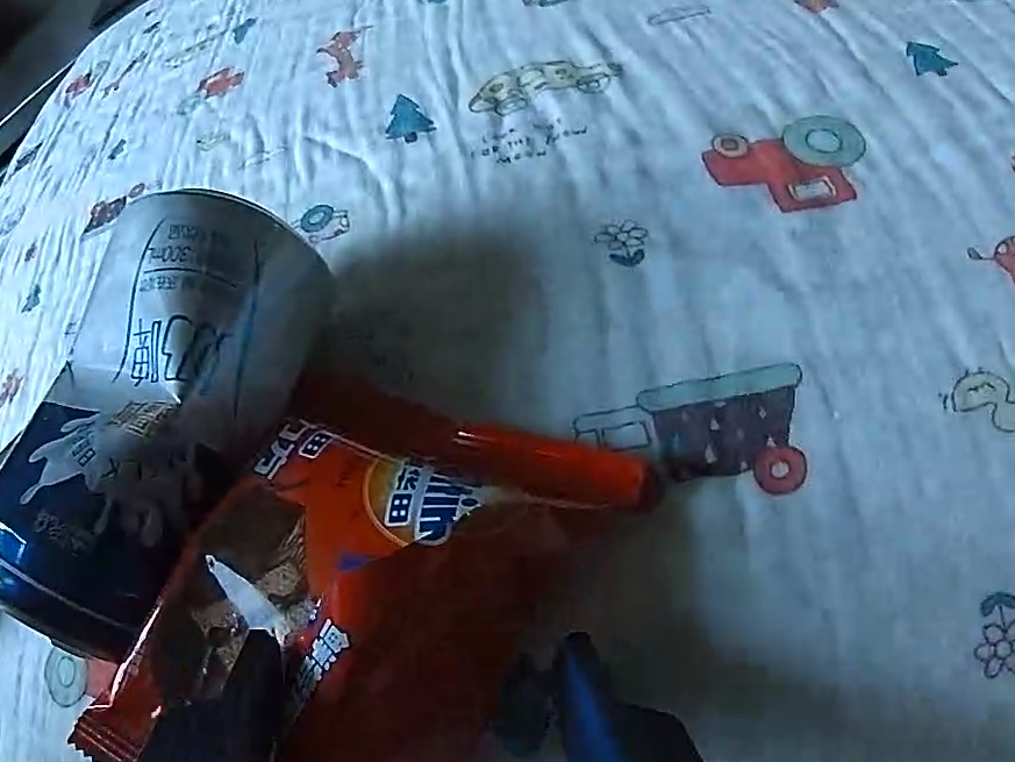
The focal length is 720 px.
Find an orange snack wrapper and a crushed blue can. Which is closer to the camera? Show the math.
Orange snack wrapper: pixel (395, 578), depth: about 11.5 cm
Crushed blue can: pixel (208, 305), depth: about 14.8 cm
Compare the depths: 11.5 < 14.8
Closer to the camera: orange snack wrapper
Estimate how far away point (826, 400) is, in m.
0.129
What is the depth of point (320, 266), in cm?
17.0
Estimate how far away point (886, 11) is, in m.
0.157
